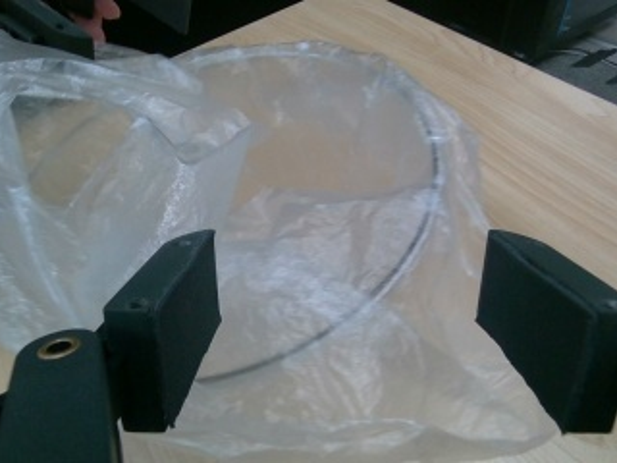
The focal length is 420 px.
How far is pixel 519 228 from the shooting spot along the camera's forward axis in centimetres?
30.4

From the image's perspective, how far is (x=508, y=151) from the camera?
1.158ft

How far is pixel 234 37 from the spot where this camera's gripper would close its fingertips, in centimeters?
54.3

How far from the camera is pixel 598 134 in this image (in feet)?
1.143

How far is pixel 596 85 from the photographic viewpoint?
1318mm

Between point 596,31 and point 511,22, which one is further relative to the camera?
point 596,31

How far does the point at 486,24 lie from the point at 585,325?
1.567 m

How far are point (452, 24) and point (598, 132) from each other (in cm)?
129.8

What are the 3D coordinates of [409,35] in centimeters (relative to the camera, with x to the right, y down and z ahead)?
(12.1, -23.3, 49.5)

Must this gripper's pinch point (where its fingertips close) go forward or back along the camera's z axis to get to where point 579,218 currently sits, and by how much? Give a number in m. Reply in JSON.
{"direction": "forward", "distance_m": 0.188}

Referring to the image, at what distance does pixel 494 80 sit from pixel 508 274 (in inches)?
15.56

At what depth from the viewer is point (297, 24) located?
561mm

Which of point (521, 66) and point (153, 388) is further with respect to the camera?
point (521, 66)

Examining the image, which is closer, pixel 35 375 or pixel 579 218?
pixel 35 375

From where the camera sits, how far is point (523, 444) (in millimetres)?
217

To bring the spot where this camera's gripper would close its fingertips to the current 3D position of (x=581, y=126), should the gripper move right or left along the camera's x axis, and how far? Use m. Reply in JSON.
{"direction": "right", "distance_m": 0.226}

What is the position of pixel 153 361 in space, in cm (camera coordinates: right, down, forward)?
(-2.5, 2.1, 6.7)

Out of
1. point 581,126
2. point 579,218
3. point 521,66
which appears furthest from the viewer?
point 521,66

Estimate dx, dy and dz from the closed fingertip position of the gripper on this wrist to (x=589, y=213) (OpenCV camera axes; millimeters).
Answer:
(195, -20, 190)

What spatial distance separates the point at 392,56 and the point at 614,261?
314 mm

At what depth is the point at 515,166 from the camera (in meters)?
0.340

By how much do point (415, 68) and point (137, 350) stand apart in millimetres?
455

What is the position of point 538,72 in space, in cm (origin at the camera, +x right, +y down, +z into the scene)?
(23.0, -15.9, 41.2)

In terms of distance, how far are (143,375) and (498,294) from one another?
72 millimetres

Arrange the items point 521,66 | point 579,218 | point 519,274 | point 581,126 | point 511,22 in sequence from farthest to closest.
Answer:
point 511,22
point 521,66
point 581,126
point 579,218
point 519,274

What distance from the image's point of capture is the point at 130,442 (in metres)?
0.256

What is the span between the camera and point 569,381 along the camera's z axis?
0.228 feet
